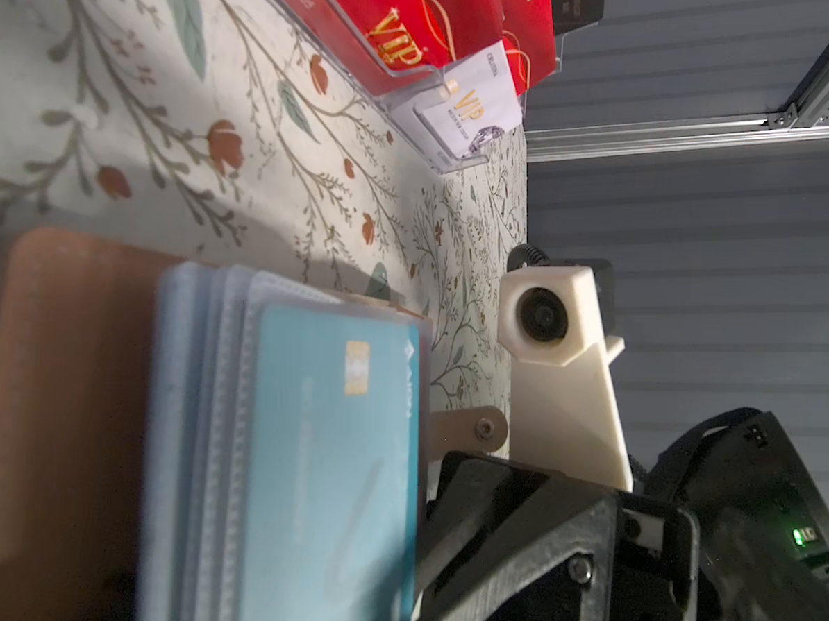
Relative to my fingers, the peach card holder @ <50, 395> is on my left.
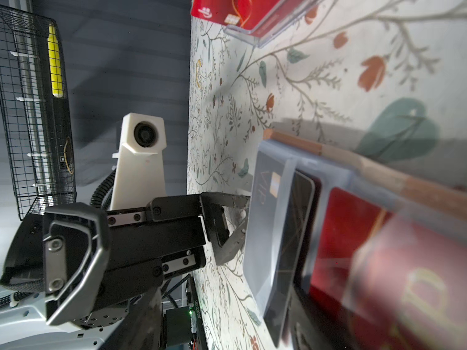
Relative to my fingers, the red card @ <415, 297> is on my right.
